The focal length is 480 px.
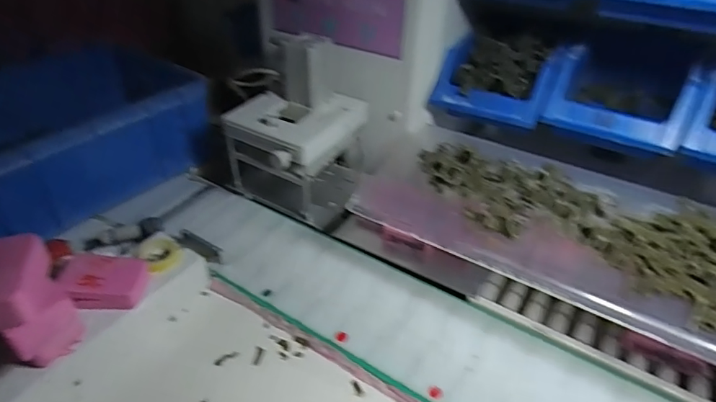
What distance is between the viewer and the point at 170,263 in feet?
1.541

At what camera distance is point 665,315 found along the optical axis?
369mm

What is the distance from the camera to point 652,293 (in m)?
0.382

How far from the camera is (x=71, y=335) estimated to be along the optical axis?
1.255 ft

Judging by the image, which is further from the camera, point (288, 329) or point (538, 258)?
point (538, 258)

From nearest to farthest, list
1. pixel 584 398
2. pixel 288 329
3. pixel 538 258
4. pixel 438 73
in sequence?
1. pixel 584 398
2. pixel 288 329
3. pixel 538 258
4. pixel 438 73

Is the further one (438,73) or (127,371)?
(438,73)

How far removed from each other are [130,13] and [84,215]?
704 millimetres

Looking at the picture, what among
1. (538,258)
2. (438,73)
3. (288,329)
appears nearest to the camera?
(288,329)

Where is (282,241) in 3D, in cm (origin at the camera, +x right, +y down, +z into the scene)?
(-9.0, 4.8, 55.2)

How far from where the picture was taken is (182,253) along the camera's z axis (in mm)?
478

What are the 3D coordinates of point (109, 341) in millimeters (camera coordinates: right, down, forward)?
(-228, 129, 418)

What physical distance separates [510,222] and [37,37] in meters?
1.172

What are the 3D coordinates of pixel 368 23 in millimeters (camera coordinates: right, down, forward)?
(10, -207, 560)

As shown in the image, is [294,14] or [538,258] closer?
[538,258]

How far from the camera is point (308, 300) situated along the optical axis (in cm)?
48.5

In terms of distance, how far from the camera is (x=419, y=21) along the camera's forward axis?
1.776ft

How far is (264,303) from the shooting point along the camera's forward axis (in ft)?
1.583

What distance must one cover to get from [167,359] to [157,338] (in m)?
0.024

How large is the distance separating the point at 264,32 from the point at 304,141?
230 mm

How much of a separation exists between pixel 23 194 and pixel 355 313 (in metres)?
0.379

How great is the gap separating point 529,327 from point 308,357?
0.211 metres

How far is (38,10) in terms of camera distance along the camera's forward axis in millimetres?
1072
